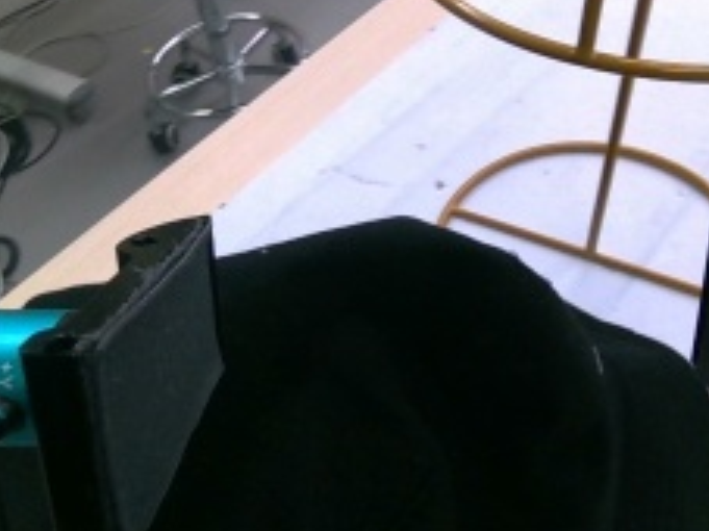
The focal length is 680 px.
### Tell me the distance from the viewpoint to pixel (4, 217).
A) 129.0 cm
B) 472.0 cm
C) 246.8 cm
A

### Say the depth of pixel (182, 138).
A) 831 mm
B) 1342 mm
B

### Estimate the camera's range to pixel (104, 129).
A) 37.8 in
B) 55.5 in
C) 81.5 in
B

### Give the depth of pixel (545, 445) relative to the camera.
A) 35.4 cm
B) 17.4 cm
B

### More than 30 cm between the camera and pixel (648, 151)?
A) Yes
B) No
A

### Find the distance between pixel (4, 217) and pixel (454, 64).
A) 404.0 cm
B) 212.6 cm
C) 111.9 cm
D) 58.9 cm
C

